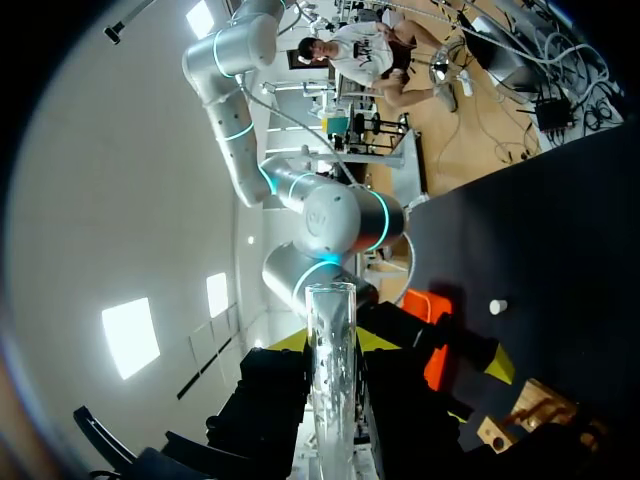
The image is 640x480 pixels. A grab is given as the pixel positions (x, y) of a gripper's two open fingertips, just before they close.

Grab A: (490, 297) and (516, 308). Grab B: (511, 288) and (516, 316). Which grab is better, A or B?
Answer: A

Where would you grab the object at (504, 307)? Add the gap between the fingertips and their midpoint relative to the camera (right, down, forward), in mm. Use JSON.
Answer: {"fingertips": [[500, 292], [503, 318]], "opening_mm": 43, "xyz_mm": [266, 86, 243]}

